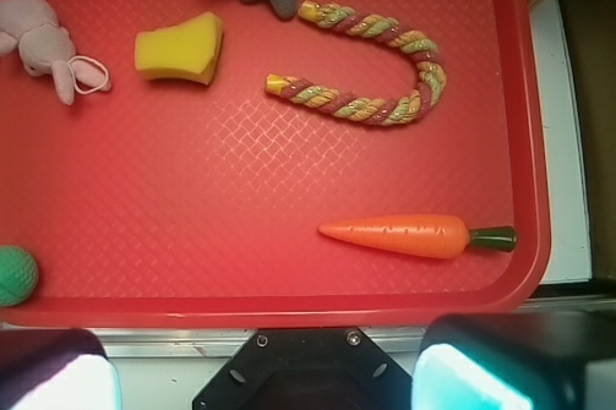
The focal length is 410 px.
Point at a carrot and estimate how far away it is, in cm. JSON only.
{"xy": [409, 235], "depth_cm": 25.9}
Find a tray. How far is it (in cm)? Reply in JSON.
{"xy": [187, 191], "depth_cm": 28.0}
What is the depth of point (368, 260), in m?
0.277
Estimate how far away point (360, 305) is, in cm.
26.4
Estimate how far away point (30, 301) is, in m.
0.274
